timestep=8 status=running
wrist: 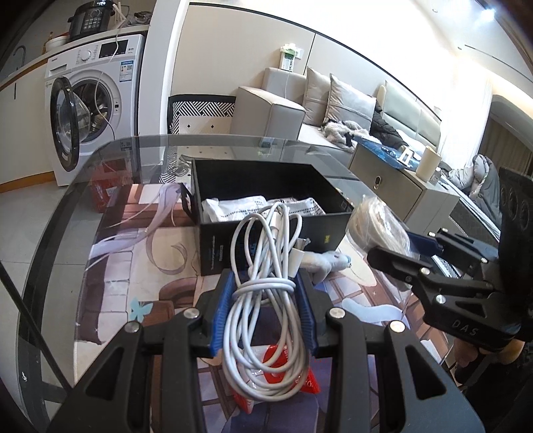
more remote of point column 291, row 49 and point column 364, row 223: point column 291, row 49
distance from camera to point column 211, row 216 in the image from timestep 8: 219 millimeters
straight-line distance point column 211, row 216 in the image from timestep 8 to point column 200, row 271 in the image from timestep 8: 61 millimeters
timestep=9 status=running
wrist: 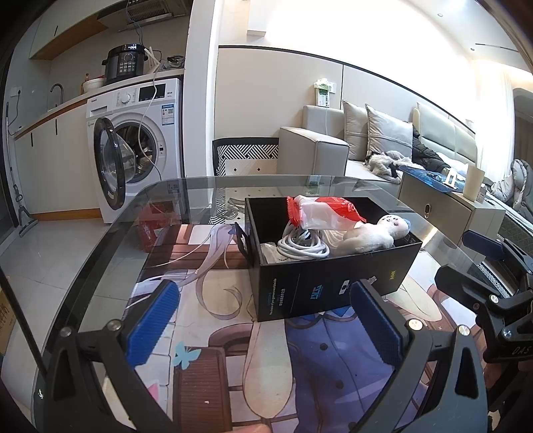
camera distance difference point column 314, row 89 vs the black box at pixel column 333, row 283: 1211 millimeters
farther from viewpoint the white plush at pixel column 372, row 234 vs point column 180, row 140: point column 180, row 140
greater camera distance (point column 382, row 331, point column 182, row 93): point column 182, row 93
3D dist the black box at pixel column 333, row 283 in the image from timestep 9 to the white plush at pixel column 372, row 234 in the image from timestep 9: 55 millimeters
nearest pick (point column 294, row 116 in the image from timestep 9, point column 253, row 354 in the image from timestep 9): point column 253, row 354 in the image from timestep 9
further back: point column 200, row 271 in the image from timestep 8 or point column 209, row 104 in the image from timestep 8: point column 209, row 104 in the image from timestep 8
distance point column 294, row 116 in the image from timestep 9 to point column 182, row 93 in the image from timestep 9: 933 millimeters
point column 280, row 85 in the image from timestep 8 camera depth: 1307 millimeters
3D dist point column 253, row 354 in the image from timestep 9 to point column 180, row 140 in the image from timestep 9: 1100 millimeters
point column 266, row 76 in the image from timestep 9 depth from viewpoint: 1297 millimeters
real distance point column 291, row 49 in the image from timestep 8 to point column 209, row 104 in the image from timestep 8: 787 millimeters
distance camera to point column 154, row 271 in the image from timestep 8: 189 millimeters
